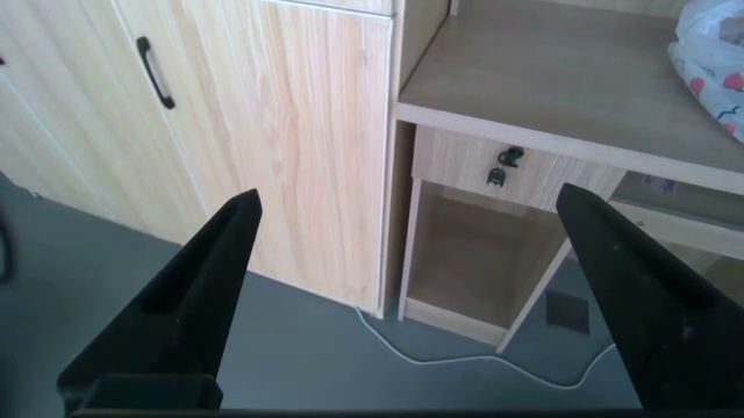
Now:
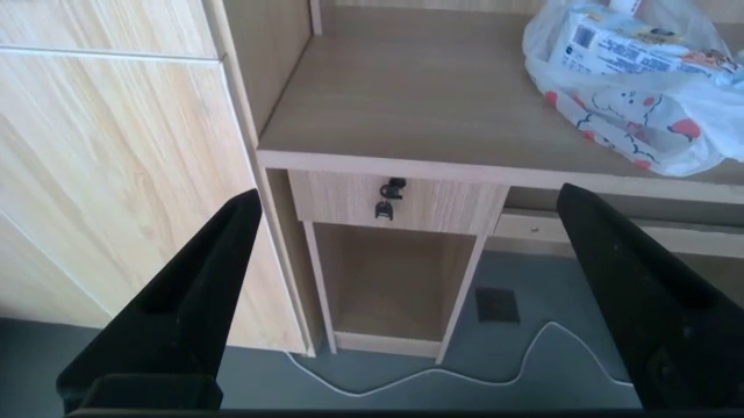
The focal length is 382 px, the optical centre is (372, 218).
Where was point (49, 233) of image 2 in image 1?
[197, 156]
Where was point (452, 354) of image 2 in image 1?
[513, 348]
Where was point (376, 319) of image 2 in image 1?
[447, 296]
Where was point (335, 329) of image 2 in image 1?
[408, 295]
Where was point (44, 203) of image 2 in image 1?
[204, 128]
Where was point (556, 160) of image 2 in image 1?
[682, 152]
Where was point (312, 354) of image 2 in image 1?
[380, 316]
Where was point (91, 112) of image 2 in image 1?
[270, 51]
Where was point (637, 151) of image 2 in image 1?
out of view
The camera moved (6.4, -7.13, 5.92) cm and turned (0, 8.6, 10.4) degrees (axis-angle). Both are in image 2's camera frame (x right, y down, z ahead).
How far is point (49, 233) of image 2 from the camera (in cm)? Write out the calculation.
Same point in image 1: (197, 156)
Lens distortion: small
Without the rotation = (197, 156) rotated by (0, -8.6, -10.4) degrees = (113, 192)
Shift in x = 113 - 49 = 64 px
Pixels from centre = 113 - 372 = -259 px
Depth = (focal length * move right - pixels from centre * move ahead) / shift = (382 * 6.4 - (-259) * 5.92) / 64 = (2444.8 - (-1533.28)) / 64 = 3978.08 / 64 = 62.2 cm
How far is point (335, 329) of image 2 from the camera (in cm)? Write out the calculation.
Same point in image 1: (408, 295)
Lens distortion: small
Without the rotation = (408, 295) rotated by (0, -8.6, -10.4) degrees = (364, 292)
Shift in y = 292 - 329 = -37 px
Pixels from centre = 292 - 218 = 74 px
Depth = (focal length * move down - pixels from centre * move ahead) / shift = (382 * (-7.13) - 74 * 5.92) / (-37) = (-2723.66 - 438.08) / (-37) = -3161.74 / (-37) = 85.5 cm
